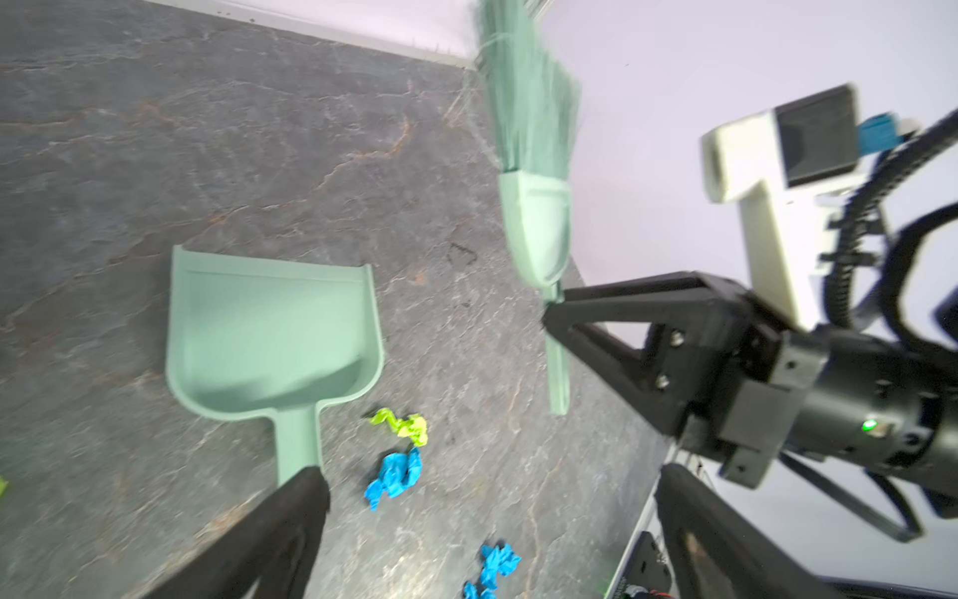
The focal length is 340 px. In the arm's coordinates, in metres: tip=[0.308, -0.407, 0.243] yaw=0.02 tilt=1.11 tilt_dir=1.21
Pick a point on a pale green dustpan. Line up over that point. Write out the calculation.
Pale green dustpan: at (269, 327)
Spot straight below the gripper: (301, 497)
Gap right in the picture: about -0.052 m
Gap up in the picture: about 0.112 m
Picture right, in the arm's axes = (cos(yaw), sin(yaw)) = (cos(0.02), sin(0.02)) = (1.000, 0.020)
Picture up, in the arm's axes = (-sin(yaw), cos(yaw)) = (-0.020, 1.000)
Move = gap right * picture right + gap up * picture up = -0.052 * (1.000, 0.020) + 0.112 * (-0.020, 1.000) = (-0.054, 0.111) m
New position = tip + move = (0.308, -0.407) + (-0.054, 0.111) = (0.254, -0.296) m
Distance to move = sqrt((-0.054)^2 + 0.111^2) = 0.123 m
Lined up to begin with (within 0.02 m)? 0.123 >= 0.02, so no
